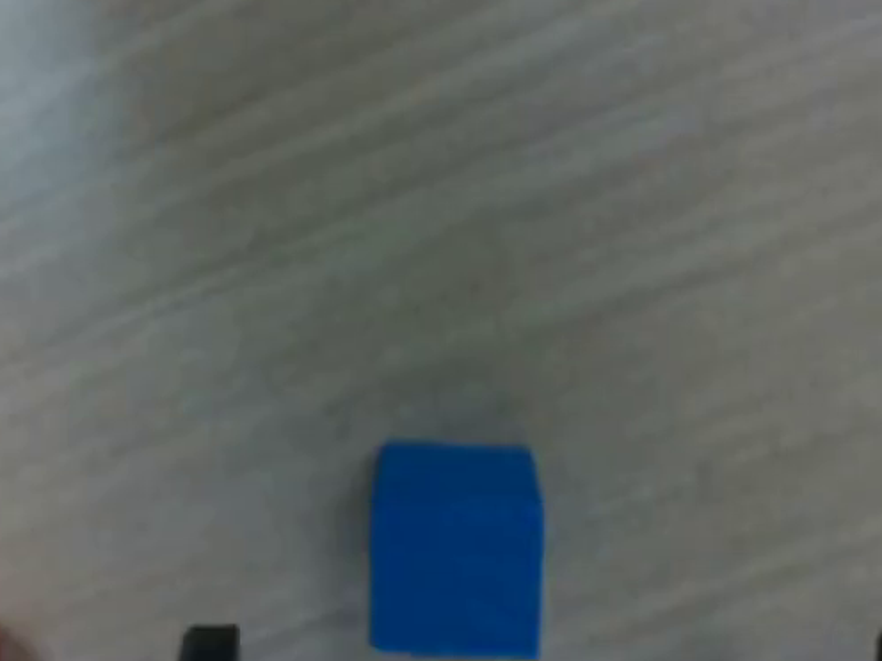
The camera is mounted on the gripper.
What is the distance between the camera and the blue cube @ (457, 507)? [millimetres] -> Around 158 millimetres.
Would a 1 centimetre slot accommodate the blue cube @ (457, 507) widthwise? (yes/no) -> No
